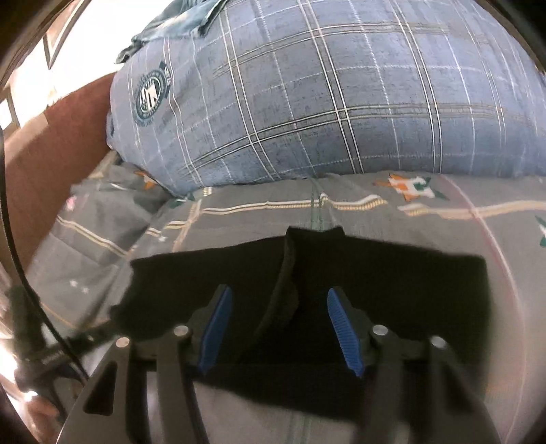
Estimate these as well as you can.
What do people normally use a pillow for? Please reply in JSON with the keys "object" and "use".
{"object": "pillow", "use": "supporting the head or body while resting"}
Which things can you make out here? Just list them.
plaid pillow, dark folded cloth, grey patterned fabric, gripper fingers
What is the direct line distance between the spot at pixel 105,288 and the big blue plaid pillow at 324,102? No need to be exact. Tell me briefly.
Close to 49 cm.
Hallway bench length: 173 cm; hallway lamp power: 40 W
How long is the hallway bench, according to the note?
173 cm
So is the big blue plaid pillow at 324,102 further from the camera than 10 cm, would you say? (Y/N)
Y
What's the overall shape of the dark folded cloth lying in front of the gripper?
roughly rectangular
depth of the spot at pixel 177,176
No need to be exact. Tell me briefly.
42 cm.
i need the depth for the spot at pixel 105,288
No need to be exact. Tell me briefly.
It's about 28 cm away.
